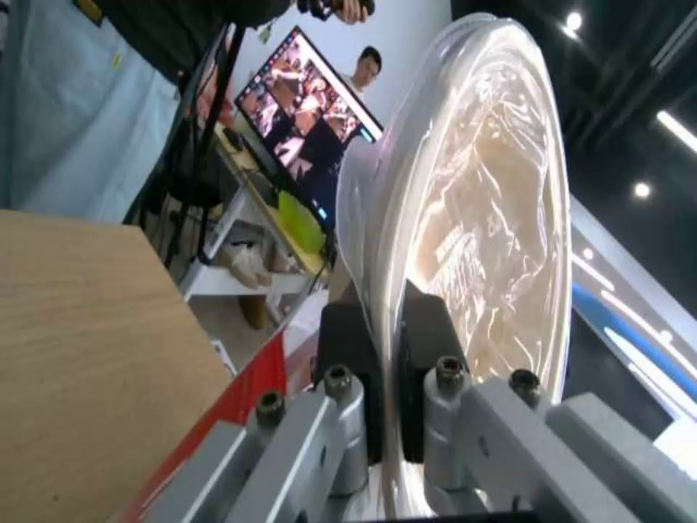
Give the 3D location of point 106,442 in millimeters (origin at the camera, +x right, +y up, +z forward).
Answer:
(-256, -143, 370)

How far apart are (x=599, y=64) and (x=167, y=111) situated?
5.139m

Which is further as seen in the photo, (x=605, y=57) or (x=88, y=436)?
(x=605, y=57)

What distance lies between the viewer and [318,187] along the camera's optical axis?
1.295 meters

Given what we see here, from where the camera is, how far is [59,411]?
355 mm

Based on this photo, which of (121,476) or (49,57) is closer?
(121,476)

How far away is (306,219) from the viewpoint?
1.289 m

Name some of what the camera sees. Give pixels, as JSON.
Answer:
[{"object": "lid", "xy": [478, 219]}]

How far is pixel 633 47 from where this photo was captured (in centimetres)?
380.0

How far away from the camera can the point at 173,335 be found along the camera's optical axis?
53.9 centimetres

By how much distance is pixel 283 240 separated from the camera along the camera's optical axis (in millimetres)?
1231

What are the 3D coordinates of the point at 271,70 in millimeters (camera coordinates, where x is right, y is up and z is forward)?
(-303, 570, 1394)

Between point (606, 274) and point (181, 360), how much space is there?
6862 mm

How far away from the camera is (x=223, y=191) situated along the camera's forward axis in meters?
1.659

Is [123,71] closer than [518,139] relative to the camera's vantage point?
No

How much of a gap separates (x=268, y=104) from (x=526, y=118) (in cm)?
132.2

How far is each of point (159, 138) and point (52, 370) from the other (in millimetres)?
537

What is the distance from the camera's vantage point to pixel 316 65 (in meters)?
1.369
